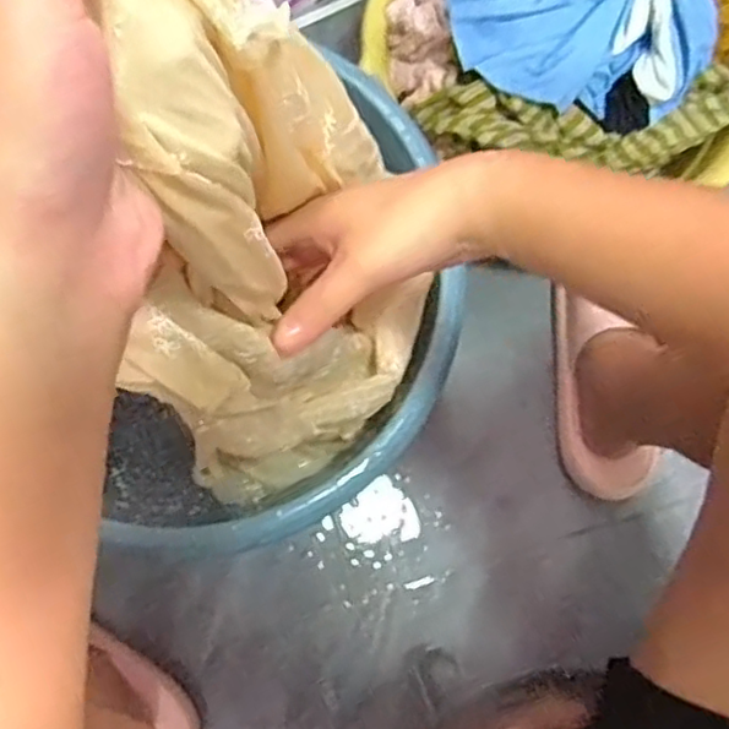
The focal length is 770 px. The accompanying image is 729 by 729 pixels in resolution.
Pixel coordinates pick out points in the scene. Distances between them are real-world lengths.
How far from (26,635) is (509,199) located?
0.259 metres

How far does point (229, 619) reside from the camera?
74.2 cm

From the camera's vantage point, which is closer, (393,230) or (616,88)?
(393,230)

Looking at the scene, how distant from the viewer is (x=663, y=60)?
69.3cm

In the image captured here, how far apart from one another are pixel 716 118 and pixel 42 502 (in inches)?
28.06

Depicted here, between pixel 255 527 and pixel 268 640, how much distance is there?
0.109 meters

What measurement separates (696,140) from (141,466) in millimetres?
568

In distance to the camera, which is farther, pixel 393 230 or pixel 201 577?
pixel 201 577

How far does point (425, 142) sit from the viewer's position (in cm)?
67.5

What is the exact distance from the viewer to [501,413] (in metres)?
0.807

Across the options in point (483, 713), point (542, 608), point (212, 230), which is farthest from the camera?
point (542, 608)

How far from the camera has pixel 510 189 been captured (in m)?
0.349

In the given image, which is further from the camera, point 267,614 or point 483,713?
point 267,614

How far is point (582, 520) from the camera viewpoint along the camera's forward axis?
0.799 meters

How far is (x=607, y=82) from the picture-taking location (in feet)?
2.354

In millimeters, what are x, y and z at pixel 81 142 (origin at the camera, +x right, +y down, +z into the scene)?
(-62, -49, 162)

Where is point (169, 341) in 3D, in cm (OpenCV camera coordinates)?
(-8.7, -1.0, 33.4)

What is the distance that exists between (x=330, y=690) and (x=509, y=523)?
23.6 cm

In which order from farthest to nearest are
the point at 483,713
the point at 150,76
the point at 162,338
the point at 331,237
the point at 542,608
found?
the point at 542,608
the point at 483,713
the point at 331,237
the point at 162,338
the point at 150,76

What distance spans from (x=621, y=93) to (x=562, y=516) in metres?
0.400

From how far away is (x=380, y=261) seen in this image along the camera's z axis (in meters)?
0.360

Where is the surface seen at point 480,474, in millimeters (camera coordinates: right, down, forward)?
(112, 109, 804)

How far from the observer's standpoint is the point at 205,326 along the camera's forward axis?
0.338m
